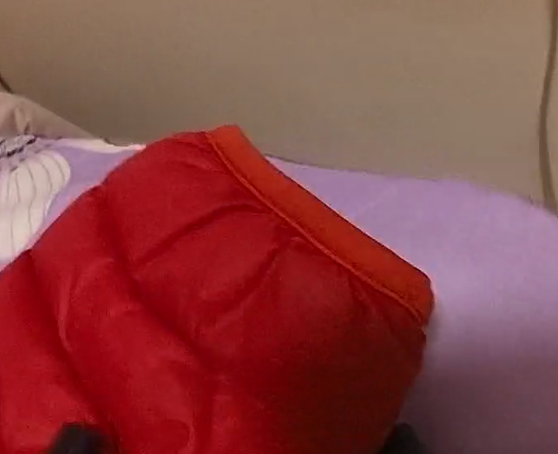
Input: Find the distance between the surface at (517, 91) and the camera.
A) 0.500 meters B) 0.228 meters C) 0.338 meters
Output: A) 0.500 meters
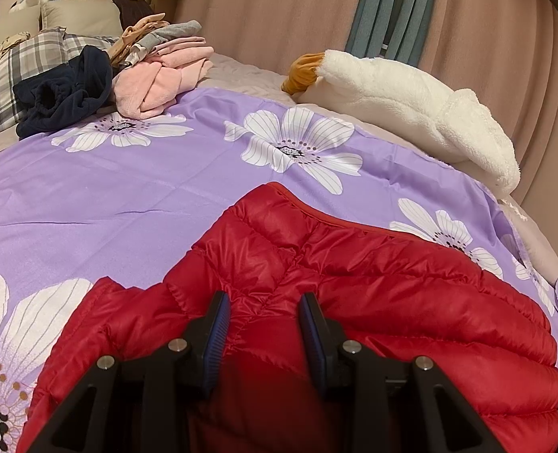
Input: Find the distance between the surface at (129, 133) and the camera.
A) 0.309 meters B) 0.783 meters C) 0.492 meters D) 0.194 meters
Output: A) 0.309 meters
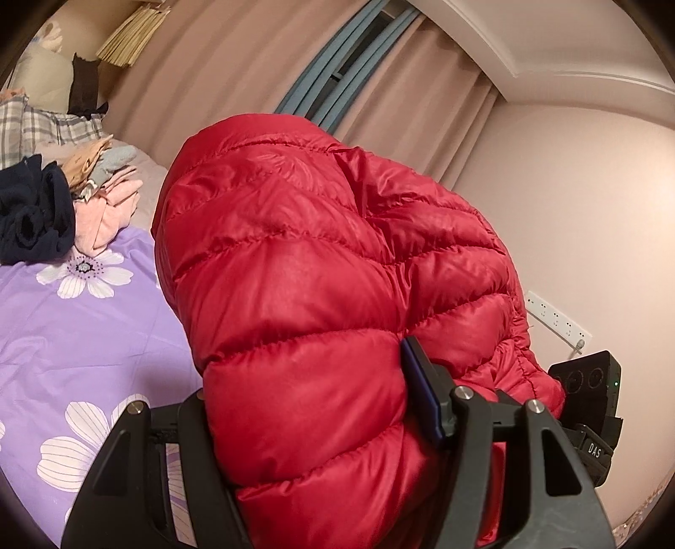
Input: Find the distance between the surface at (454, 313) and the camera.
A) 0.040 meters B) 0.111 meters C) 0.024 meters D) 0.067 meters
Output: B) 0.111 meters
